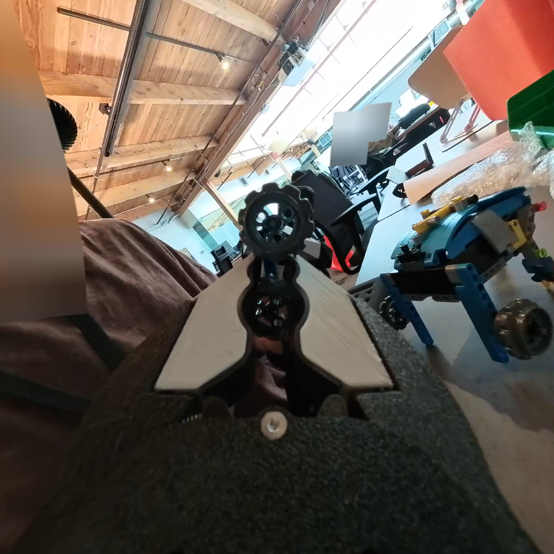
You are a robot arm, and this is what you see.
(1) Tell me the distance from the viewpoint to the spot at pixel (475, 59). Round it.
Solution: About 59 cm
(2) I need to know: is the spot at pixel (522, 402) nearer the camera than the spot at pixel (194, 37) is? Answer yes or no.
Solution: Yes
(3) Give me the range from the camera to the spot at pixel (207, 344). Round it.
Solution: About 8 cm
